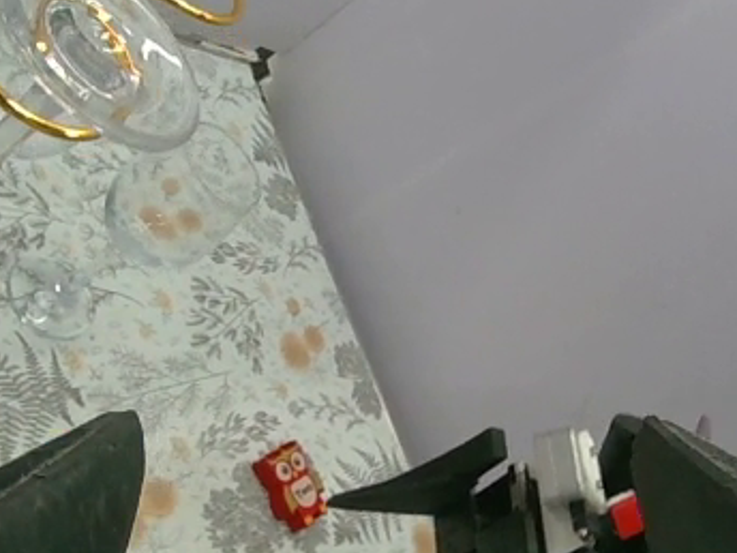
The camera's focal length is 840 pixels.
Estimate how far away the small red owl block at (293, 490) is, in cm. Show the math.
Physical size ≈ 7.0 cm
Endpoints: (274, 451), (310, 524)
Size in pixels = √((310 - 274)² + (524 - 451)²) = 81 px
Depth = focal length × physical size / size in pixels = 840 × 7.0 / 81 = 72.6 cm
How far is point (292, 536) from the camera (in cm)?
71.7
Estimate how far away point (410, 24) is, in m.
0.942
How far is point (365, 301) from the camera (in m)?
0.976
